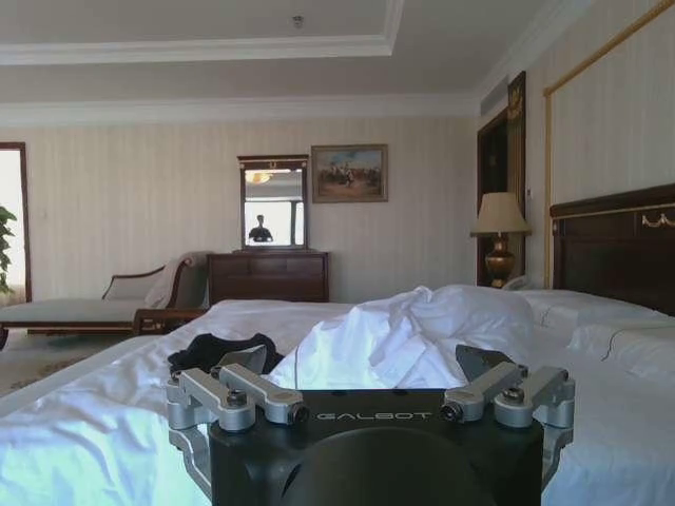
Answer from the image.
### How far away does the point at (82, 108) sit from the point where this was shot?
4357 mm

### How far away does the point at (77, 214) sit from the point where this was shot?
4432 mm

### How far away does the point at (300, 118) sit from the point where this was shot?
4352 mm

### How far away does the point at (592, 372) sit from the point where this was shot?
1234 mm

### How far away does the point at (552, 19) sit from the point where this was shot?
2694 mm

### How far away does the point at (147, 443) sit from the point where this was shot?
823 mm

